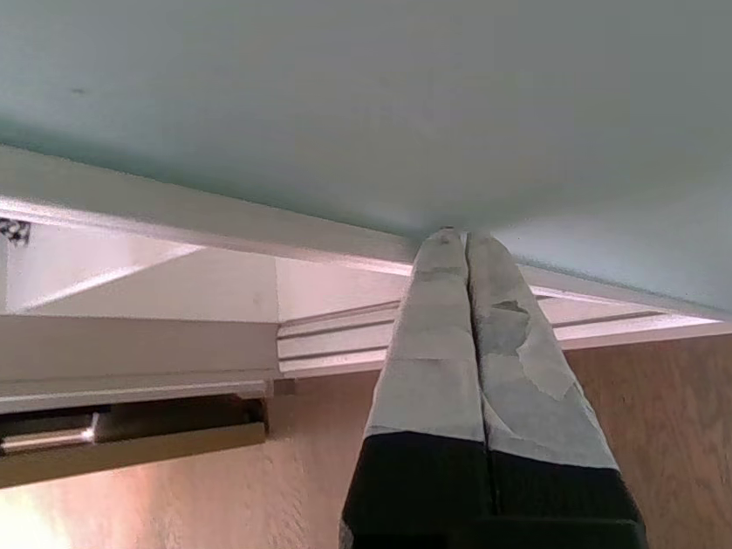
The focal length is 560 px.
Q: Is the point at x=265, y=320 nearer the camera than the point at x=226, y=473 is? (yes/no)
A: Yes.
Q: Range to the point at x=323, y=497?
A: 1.047 metres.
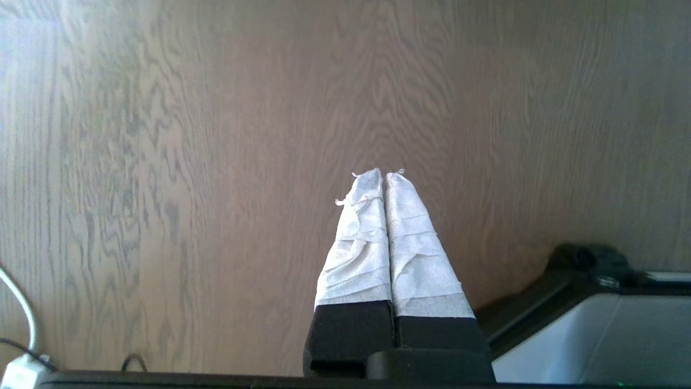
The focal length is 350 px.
Q: Range to the point at x=128, y=168?
A: 0.606 metres.
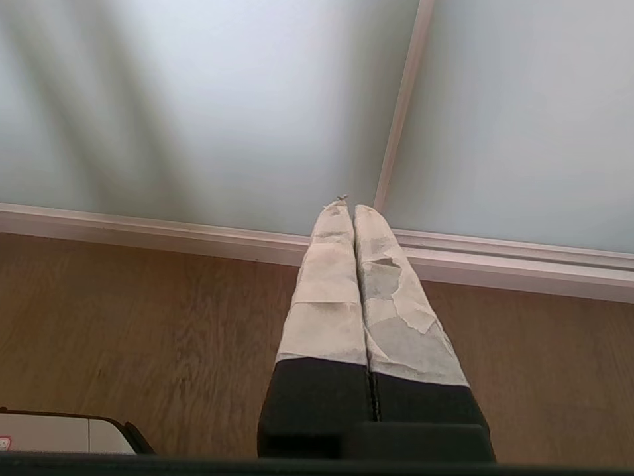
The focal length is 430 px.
Q: Range to the point at x=212, y=201?
A: 0.750 metres.
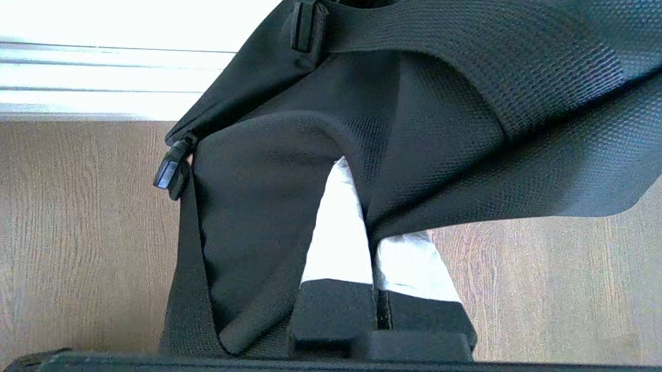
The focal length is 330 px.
Q: Range to the point at x=64, y=312?
A: 0.547 metres.
